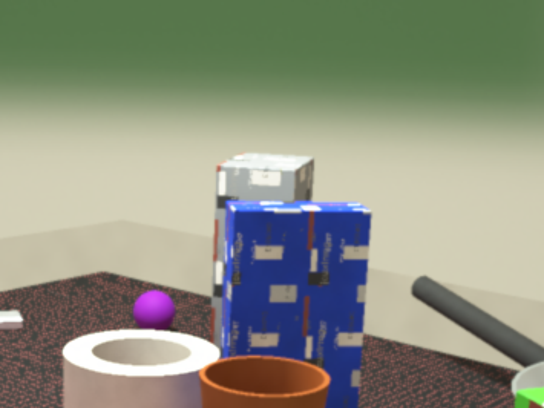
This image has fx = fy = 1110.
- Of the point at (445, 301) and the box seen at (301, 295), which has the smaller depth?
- The box seen at (301, 295).
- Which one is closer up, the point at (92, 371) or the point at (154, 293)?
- The point at (92, 371), I think.
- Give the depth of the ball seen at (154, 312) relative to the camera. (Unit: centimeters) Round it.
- 102 centimetres, roughly.
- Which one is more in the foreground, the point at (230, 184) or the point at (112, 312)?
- Looks like the point at (230, 184).
